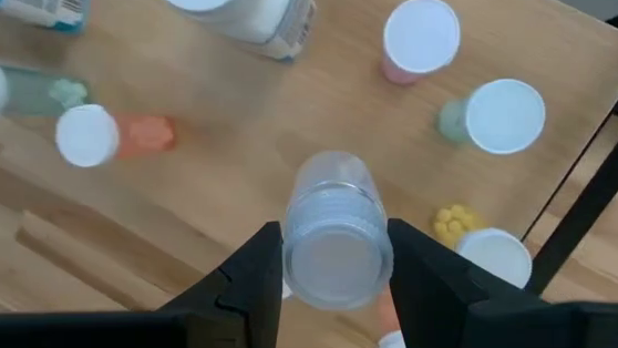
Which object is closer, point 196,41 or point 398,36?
point 398,36

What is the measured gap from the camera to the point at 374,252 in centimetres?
9.1

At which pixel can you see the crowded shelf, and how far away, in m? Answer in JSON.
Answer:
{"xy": [195, 191], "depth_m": 0.213}

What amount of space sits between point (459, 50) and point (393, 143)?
0.057m

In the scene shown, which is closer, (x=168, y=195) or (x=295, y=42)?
(x=295, y=42)

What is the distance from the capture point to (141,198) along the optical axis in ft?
1.244

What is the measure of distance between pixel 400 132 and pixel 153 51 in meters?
0.148

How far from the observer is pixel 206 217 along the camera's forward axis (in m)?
0.214

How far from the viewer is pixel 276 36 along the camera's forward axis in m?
0.144

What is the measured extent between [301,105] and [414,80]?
6.1 centimetres

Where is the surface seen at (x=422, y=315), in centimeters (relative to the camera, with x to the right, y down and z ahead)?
(2.4, 3.0, 7.7)

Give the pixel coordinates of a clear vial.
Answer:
(336, 241)

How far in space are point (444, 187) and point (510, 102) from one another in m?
0.075

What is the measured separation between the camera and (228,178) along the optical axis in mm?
209

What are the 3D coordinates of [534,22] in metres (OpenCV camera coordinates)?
(0.110, -0.074, 0.176)

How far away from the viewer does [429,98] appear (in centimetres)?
18.8

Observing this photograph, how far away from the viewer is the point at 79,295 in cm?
40.6

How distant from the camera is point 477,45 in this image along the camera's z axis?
7.13 inches

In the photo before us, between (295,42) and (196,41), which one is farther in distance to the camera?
(196,41)
